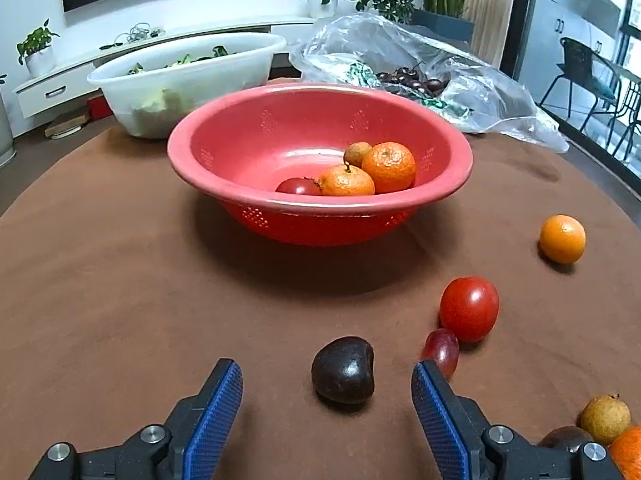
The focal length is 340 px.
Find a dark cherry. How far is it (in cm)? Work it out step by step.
Position in the image: (342, 374)
Edge pixels: (311, 372), (373, 372)
Span in the image = 373 - 311 = 62 px
True span ≈ 2.6 cm
Depth = focal length * true span / span in the image = 340 * 2.6 / 62 = 14.3 cm
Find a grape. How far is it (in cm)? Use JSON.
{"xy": [441, 350], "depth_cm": 14.9}
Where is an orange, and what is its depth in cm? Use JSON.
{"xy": [562, 239], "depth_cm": 19.8}
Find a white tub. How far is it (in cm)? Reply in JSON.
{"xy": [203, 67], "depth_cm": 24.4}
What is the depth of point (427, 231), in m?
0.228
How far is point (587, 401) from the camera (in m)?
0.142
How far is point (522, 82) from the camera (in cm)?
213.9
